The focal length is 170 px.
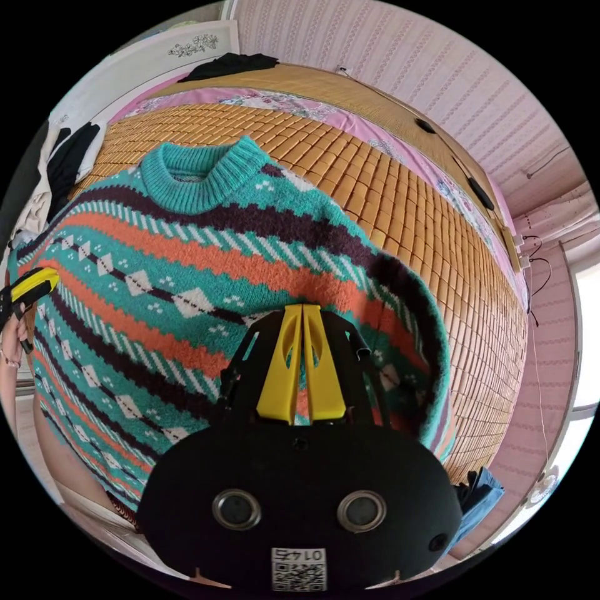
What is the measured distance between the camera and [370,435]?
1.76 inches

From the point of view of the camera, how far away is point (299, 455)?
0.041m

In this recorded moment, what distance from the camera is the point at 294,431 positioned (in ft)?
0.156

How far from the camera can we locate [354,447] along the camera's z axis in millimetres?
42

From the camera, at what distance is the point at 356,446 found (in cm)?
4.2

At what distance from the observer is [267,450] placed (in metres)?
0.042

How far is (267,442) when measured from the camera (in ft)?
0.145

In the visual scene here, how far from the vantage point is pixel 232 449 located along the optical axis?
4.1cm
